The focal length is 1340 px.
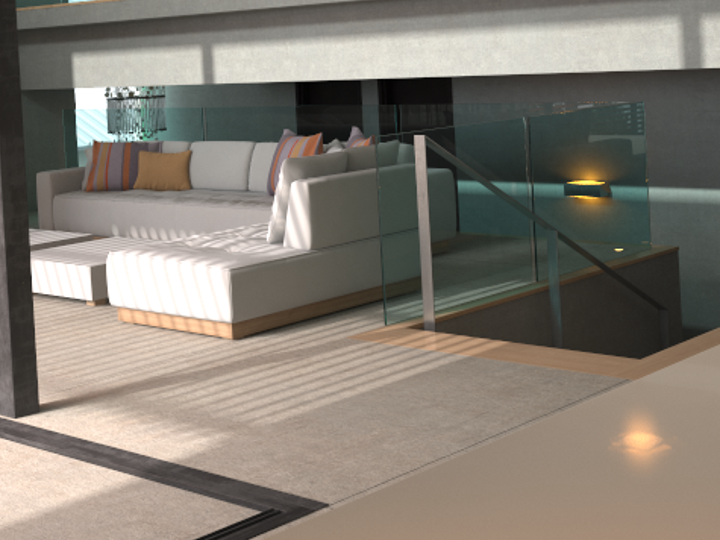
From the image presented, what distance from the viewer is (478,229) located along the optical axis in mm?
7573

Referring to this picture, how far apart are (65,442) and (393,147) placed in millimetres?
2529

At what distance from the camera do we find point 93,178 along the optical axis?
1061cm

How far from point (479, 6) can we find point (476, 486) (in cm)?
765

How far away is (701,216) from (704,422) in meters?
8.43

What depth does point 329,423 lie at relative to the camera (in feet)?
17.4

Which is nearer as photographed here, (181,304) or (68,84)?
(181,304)

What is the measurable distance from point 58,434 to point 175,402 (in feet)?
1.86

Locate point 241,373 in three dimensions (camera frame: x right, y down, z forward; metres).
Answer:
(-0.53, 0.46, 6.17)

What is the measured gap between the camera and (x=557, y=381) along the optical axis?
5.76m

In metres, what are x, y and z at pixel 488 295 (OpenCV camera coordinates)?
(0.73, 0.13, 7.68)

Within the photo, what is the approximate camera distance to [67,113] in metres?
13.2

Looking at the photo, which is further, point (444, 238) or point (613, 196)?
point (613, 196)

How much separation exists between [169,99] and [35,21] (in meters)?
2.19

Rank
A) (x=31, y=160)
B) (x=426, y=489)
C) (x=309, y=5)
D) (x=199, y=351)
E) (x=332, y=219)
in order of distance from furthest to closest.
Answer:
(x=31, y=160) → (x=309, y=5) → (x=332, y=219) → (x=199, y=351) → (x=426, y=489)

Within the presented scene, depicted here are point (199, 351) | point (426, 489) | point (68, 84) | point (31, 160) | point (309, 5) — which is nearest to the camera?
point (426, 489)

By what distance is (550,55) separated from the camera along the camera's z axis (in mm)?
8729

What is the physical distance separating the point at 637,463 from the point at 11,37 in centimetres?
423

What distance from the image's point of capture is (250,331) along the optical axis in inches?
273

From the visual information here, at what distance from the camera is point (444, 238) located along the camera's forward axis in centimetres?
735

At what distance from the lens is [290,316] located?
7.13 meters

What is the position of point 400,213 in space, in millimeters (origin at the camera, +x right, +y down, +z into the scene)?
(214, -300, 7060)

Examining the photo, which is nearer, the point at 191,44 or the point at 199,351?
the point at 199,351
